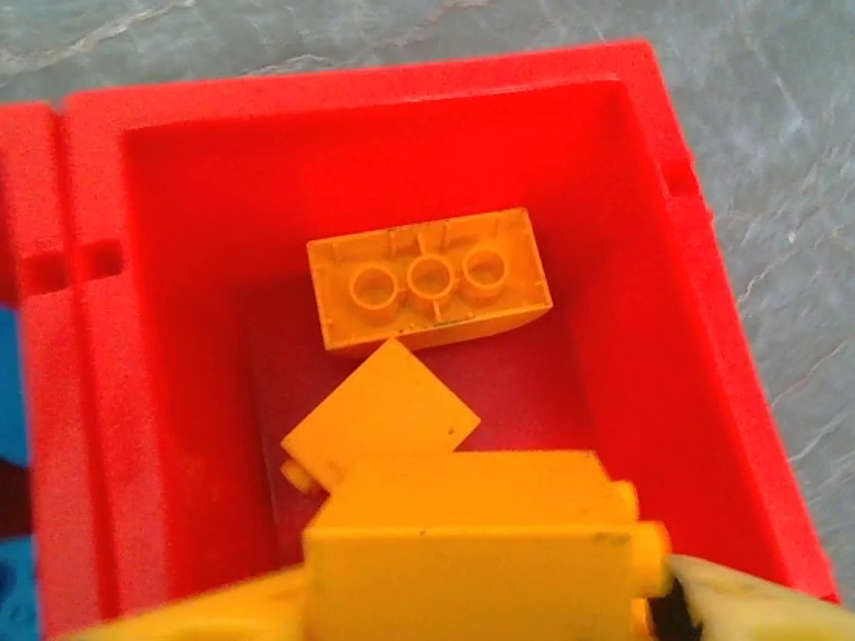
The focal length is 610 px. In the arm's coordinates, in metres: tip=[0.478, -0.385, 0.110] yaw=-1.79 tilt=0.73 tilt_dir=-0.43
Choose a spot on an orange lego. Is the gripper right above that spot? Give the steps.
Orange lego: pixel (450, 281)
Spot straight below the gripper: (493, 592)
Error right in the image ≈ -0.001 m
Error up in the image ≈ 0.075 m
Image right, in the arm's axes = (cos(yaw), sin(yaw)) = (cos(-1.79), sin(-1.79)) = (-0.217, -0.976)
Image up, in the arm's axes = (-sin(yaw), cos(yaw)) = (0.976, -0.217)
Move = error right * image right + error up * image up = -0.001 * (-0.217, -0.976) + 0.075 * (0.976, -0.217) = (0.073, -0.015) m
Target = tip + move = (0.478, -0.385) + (0.073, -0.015) = (0.551, -0.400) m
Distance to move = sqrt(0.073^2 + (-0.015)^2) = 0.075 m
Lined up (within 0.02 m)? 0.075 >= 0.02, so no
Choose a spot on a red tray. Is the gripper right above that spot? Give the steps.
Red tray: pixel (201, 188)
Spot straight below the gripper: (493, 592)
Error right in the image ≈ -0.059 m
Error up in the image ≈ 0.079 m
Image right, in the arm's axes = (cos(yaw), sin(yaw)) = (cos(-1.79), sin(-1.79)) = (-0.217, -0.976)
Image up, in the arm's axes = (-sin(yaw), cos(yaw)) = (0.976, -0.217)
Move = error right * image right + error up * image up = -0.059 * (-0.217, -0.976) + 0.079 * (0.976, -0.217) = (0.090, 0.040) m
Target = tip + move = (0.478, -0.385) + (0.090, 0.040) = (0.568, -0.345) m
Distance to move = sqrt(0.090^2 + 0.040^2) = 0.098 m
Lined up (within 0.02 m)? 0.098 >= 0.02, so no
